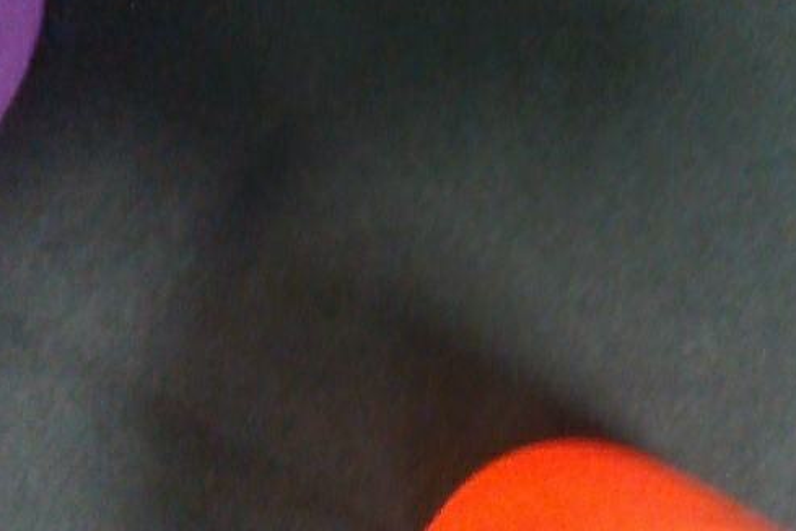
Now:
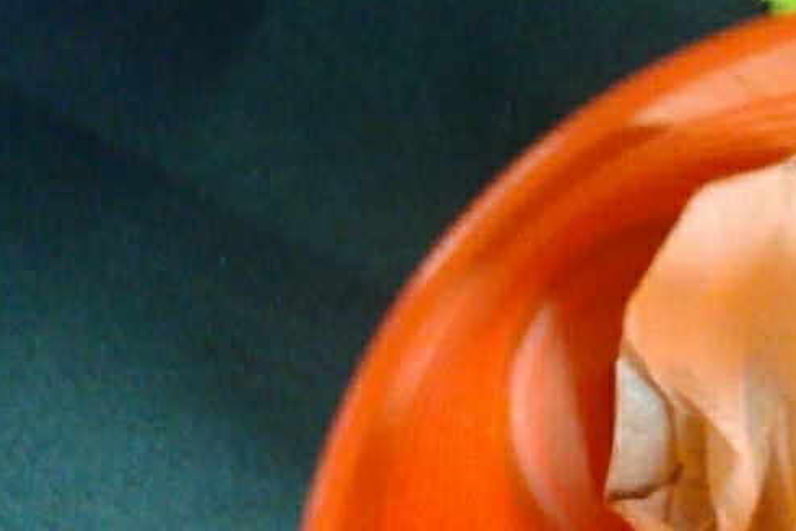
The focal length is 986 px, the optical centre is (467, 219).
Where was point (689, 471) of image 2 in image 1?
out of view
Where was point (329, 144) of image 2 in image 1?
[298, 383]
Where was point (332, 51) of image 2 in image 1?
[304, 309]
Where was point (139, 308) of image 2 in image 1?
[141, 509]
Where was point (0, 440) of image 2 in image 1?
out of view
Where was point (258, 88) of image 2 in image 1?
[243, 337]
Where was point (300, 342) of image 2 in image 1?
out of view
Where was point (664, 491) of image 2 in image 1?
out of view
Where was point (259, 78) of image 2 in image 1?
[244, 329]
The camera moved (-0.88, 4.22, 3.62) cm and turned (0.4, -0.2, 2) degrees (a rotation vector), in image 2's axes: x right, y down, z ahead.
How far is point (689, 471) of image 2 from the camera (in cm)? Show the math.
Same point in image 1: out of view, so can't triangulate
Depth by eye ≈ 12.2 cm
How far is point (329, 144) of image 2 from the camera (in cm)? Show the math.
Same point in image 1: (298, 383)
Lens distortion: small
Corrected for the turn = (298, 383) rotated by (-0.4, 0.2, -2) degrees = (307, 396)
Disparity in y = 396 - 144 = 252 px
Pixels from centre = 396 - 219 = 177 px
Depth = (focal length × move down - pixels from centre × move ahead) / disparity = (986 × 4.22 - 177 × 3.62) / 252 = (4160.92 - 640.74) / 252 = 3520.18 / 252 = 14.0 cm
